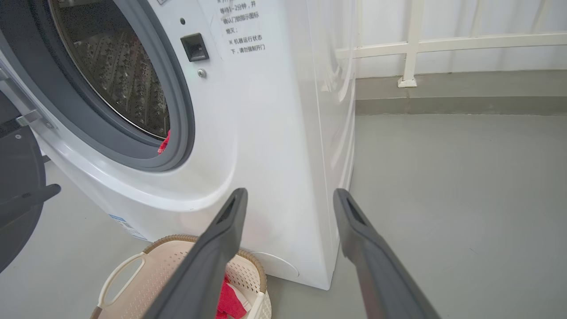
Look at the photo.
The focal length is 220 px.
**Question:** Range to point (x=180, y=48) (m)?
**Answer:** 0.191 m

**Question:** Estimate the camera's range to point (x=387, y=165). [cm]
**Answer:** 62.4 cm

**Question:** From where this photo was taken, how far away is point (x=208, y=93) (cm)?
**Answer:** 21.3 cm

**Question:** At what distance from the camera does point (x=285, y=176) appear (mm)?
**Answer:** 229 mm

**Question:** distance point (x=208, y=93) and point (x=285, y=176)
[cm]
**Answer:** 11.4 cm

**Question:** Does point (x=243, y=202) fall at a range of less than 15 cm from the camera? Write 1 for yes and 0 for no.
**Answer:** 1

